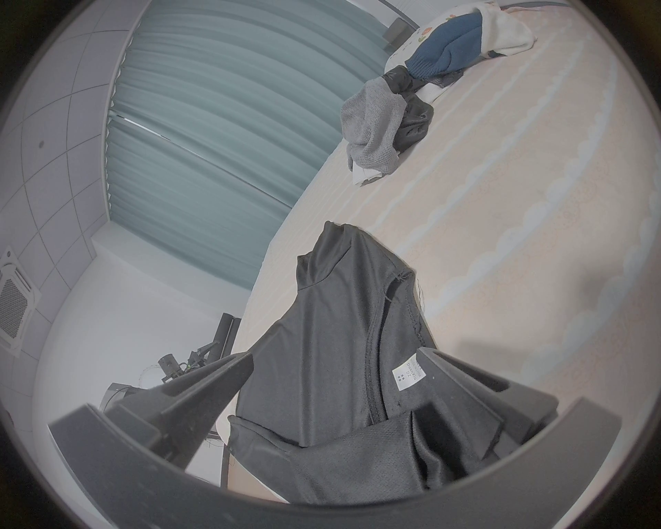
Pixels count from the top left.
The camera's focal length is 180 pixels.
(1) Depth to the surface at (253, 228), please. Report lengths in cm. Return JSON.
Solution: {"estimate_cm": 192.2}
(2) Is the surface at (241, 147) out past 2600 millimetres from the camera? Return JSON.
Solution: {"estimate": false}
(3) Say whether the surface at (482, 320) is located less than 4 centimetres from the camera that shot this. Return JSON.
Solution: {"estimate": false}
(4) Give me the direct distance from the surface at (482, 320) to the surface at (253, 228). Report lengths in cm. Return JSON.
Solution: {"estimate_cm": 212.3}
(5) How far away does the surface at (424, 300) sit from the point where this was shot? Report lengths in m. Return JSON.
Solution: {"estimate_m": 0.142}
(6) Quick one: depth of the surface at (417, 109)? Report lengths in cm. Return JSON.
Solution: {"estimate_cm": 25.3}
